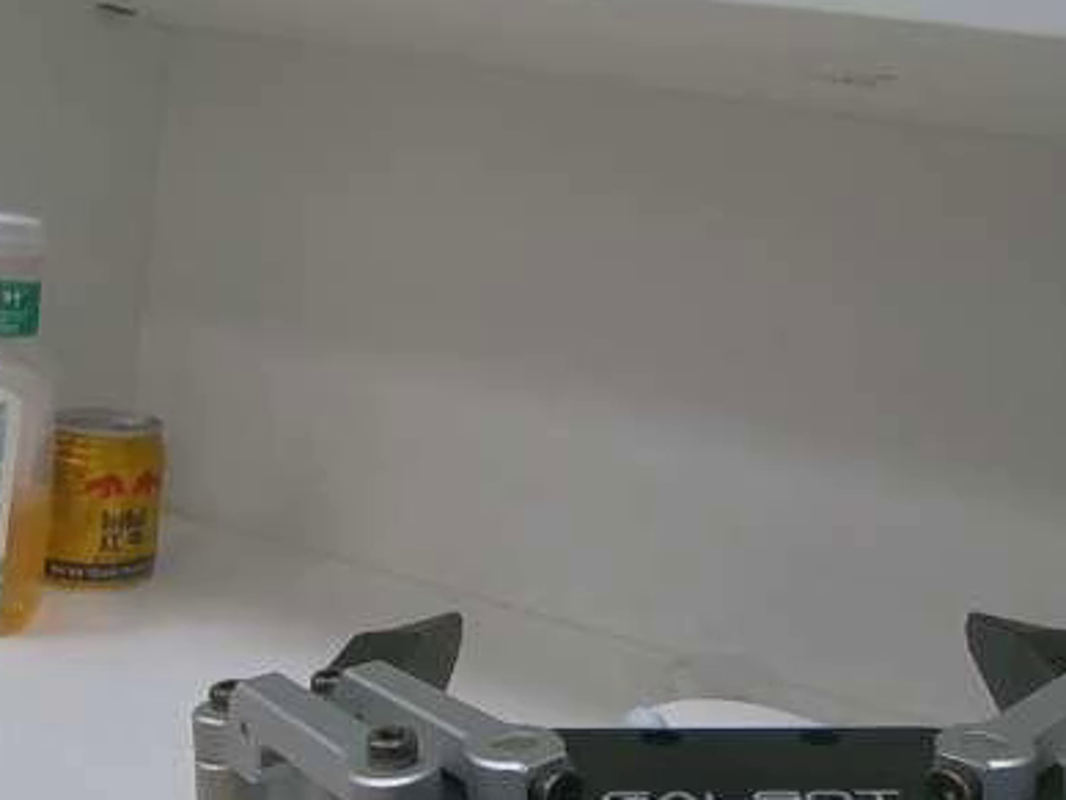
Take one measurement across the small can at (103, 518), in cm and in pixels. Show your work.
True size ~ 9.7 cm
Opposite edges: (99, 585), (112, 409)
Apparent size = sqrt((112 - 99)**2 + (585 - 409)**2) = 176 px
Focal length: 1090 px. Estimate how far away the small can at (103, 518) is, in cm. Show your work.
Distance from the camera = focal length * true size / apparent size = 1090 * 9.7 / 176 = 60.1 cm
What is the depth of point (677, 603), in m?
0.645
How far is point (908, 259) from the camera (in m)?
0.589
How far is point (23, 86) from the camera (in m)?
0.618
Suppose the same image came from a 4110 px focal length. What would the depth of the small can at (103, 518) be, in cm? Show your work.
Distance from the camera = focal length * true size / apparent size = 4110 * 9.7 / 176 = 226.5 cm
